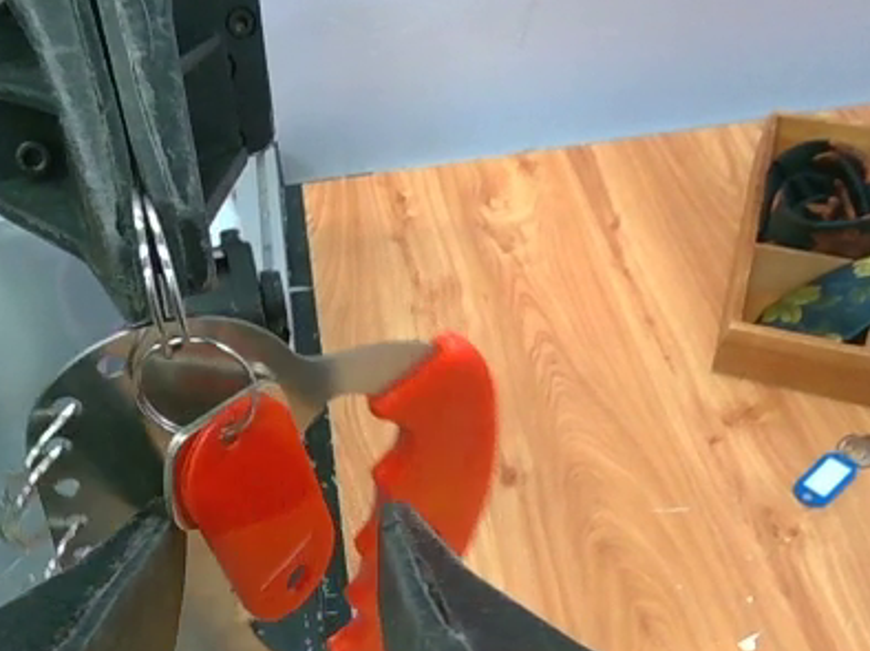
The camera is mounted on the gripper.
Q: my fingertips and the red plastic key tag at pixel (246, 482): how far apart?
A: 3.2 cm
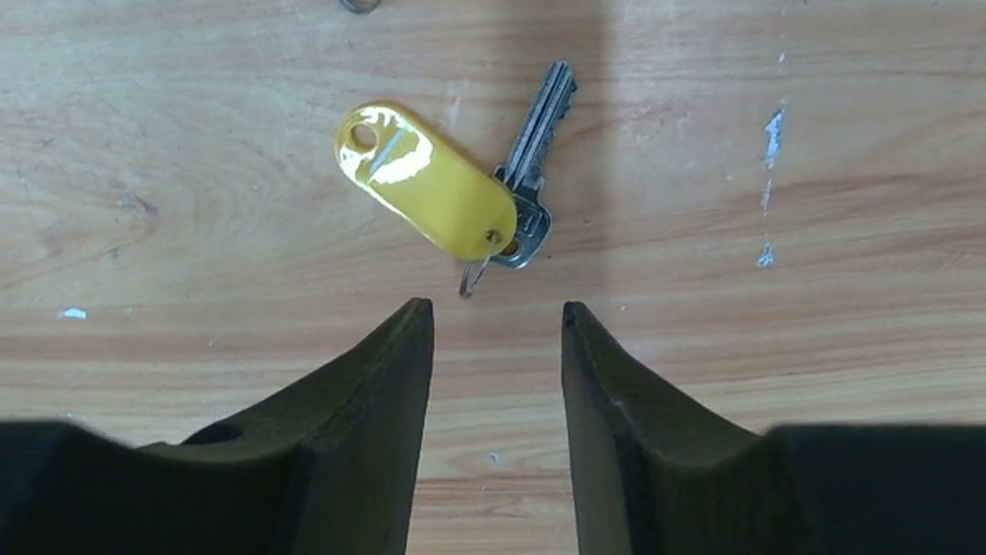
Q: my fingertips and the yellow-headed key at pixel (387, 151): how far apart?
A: 4.7 cm
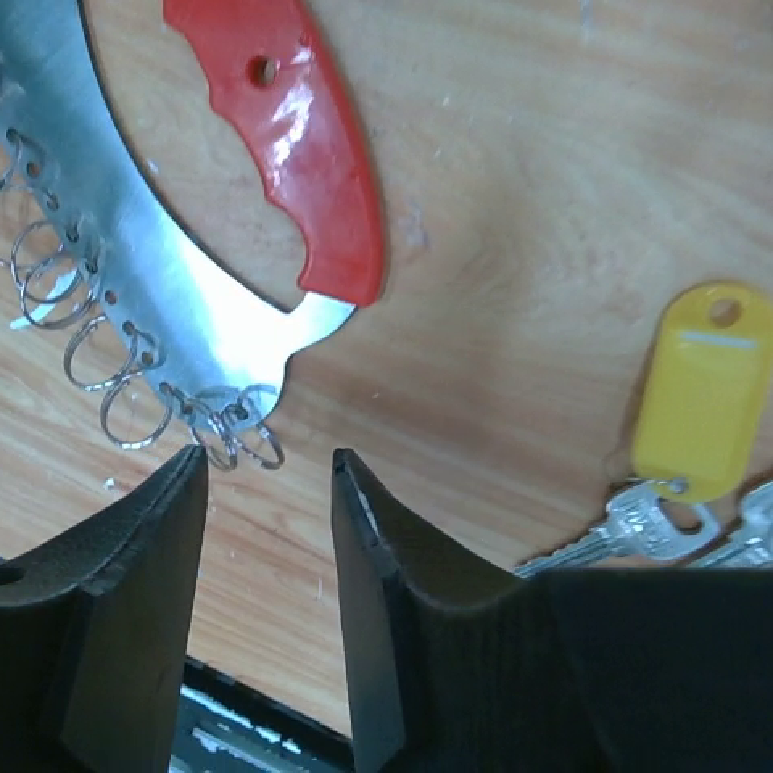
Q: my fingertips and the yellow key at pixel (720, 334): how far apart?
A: 10.3 cm
